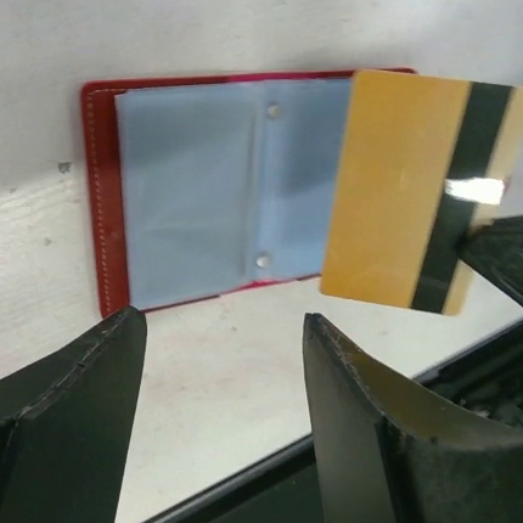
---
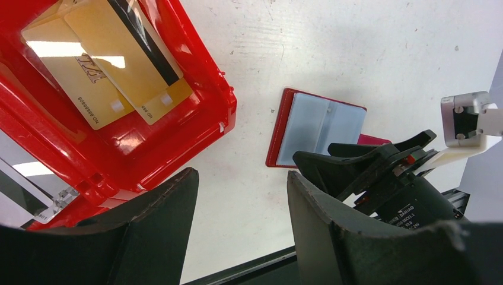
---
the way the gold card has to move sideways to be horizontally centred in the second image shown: right.
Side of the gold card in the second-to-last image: right.
